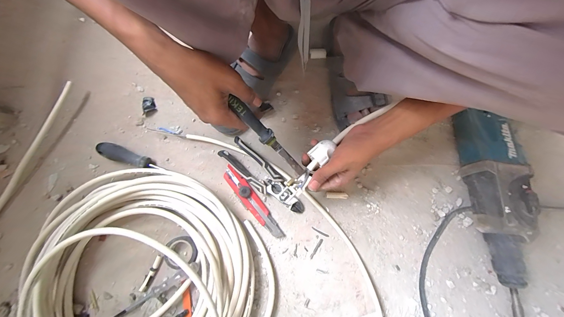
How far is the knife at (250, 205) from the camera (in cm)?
45.3
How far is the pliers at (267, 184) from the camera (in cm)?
46.3
